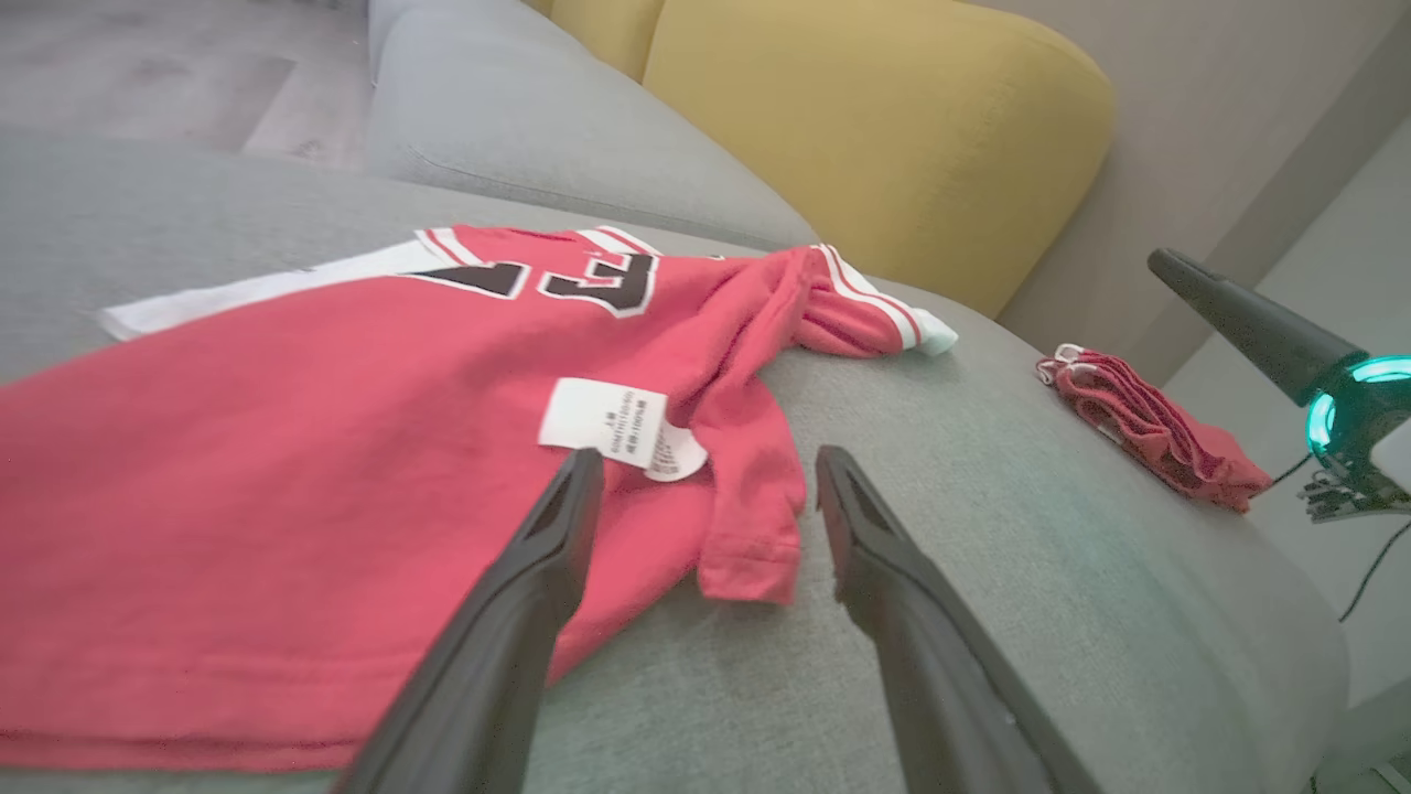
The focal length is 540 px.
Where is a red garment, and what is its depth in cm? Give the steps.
Pixel: (1187, 450)
Endpoints: (1050, 357), (1252, 496)
Size in pixels = √((1252 − 1050)² + (496 − 357)²) = 245 px
Real size ≈ 17.7 cm
Distance from the camera = focal length × real size / size in pixels = 540 × 17.7 / 245 = 39.0 cm
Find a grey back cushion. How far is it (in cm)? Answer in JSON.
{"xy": [512, 119], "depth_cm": 59.6}
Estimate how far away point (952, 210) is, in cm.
72.0
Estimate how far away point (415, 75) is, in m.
0.643
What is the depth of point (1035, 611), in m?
0.223
